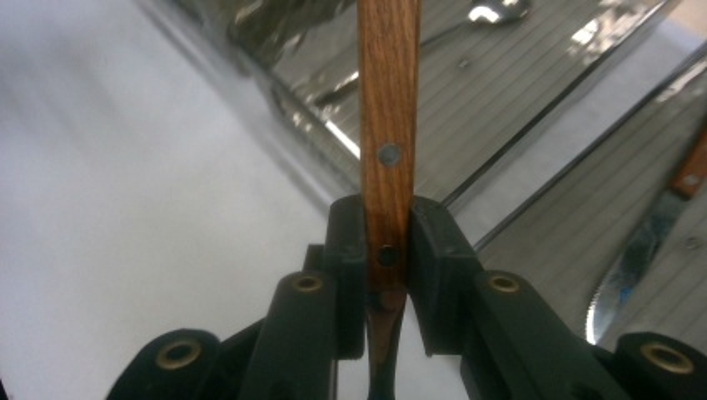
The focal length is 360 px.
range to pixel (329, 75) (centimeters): 27.2
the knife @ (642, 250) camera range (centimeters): 20.9
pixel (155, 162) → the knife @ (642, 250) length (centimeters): 32.0
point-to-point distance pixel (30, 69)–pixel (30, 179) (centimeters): 10.6
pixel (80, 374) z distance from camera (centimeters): 21.6
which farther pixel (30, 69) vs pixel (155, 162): pixel (30, 69)
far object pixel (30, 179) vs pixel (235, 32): pixel (30, 179)
